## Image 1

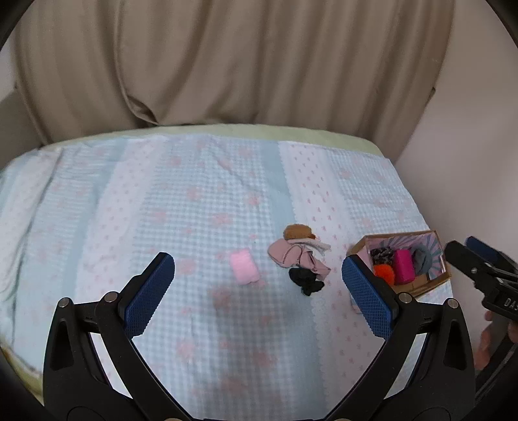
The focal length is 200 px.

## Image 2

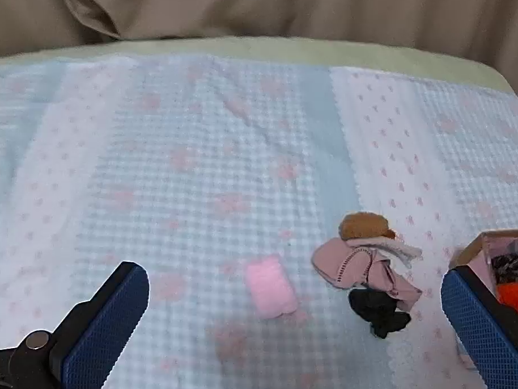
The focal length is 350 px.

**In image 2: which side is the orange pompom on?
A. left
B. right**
B.

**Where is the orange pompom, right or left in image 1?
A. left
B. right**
B.

